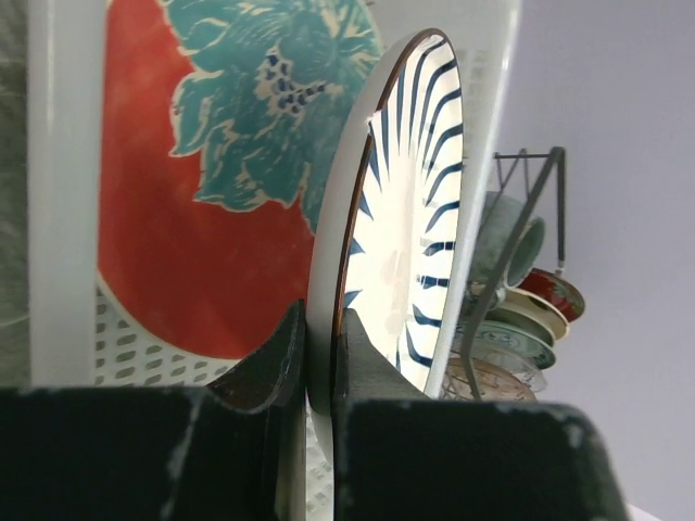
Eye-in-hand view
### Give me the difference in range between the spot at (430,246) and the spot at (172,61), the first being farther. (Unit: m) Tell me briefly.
Depth difference is 0.092 meters.

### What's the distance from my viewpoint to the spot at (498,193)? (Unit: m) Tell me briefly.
Close to 0.435 meters.

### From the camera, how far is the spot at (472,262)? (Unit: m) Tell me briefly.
Approximately 0.428 meters.

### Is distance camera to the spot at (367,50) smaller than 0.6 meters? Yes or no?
Yes.

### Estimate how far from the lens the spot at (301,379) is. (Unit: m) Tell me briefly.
The depth is 0.083 meters.

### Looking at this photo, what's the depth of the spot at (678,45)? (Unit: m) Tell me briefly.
0.419 meters, roughly.

